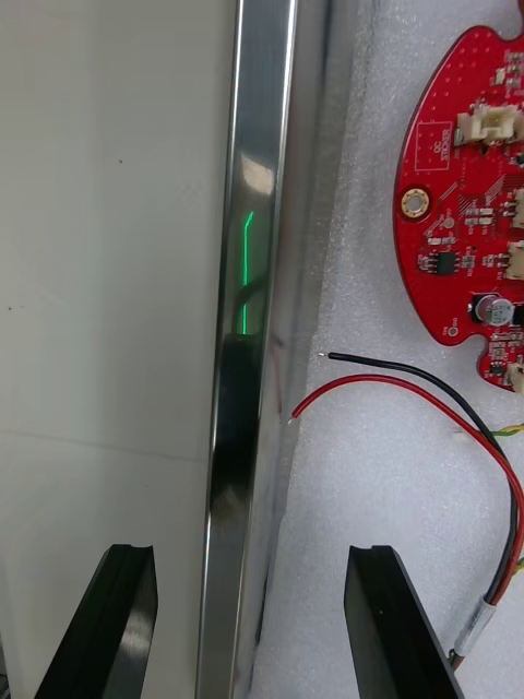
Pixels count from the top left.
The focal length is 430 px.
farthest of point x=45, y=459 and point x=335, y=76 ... point x=45, y=459
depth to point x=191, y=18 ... 10.3 cm
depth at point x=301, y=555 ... 14.0 cm
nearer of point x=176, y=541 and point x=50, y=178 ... point x=50, y=178
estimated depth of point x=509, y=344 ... 10.1 cm
